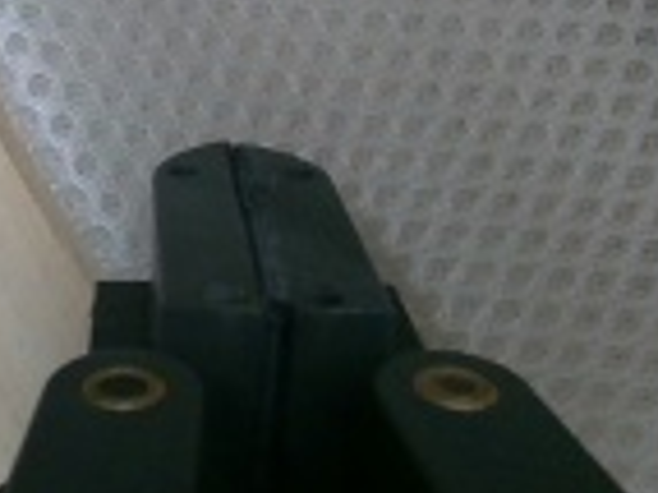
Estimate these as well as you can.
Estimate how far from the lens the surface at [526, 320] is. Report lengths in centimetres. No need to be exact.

11

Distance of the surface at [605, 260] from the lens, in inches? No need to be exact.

4

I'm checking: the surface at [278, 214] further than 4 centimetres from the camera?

yep

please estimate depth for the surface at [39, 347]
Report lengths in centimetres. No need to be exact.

11

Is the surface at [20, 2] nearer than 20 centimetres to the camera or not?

yep

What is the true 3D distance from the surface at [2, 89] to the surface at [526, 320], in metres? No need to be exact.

0.06

